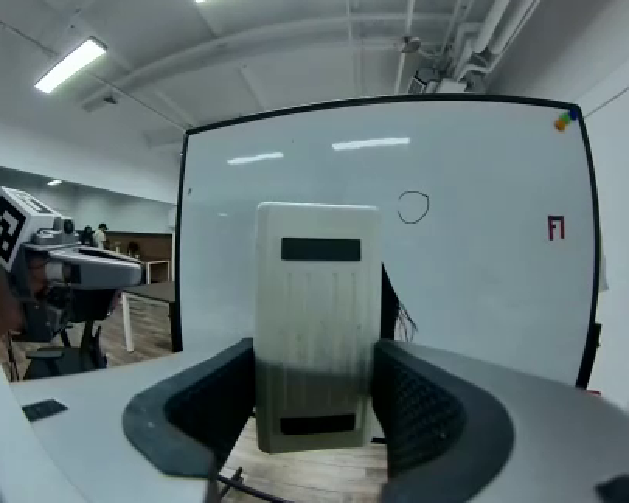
camera to the spot at (222, 233) distance pls -> About 67.0 cm.
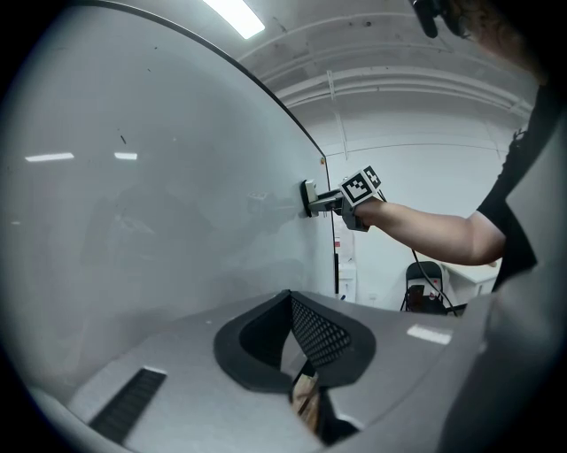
camera to the spot at (319, 196) distance pls -> About 41.6 cm.
